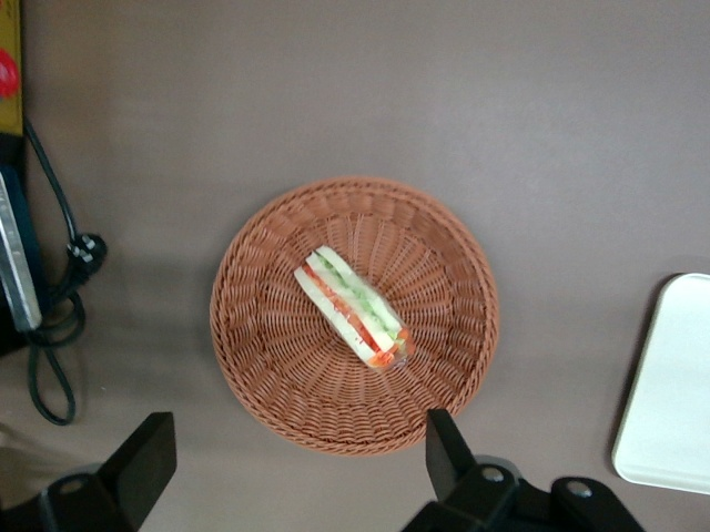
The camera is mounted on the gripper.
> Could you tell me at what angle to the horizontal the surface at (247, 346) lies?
61 degrees
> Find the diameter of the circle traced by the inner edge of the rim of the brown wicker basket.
10.8 inches
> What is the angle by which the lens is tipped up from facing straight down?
9 degrees
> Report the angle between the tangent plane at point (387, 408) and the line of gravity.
30 degrees
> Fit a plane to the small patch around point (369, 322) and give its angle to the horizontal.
46 degrees
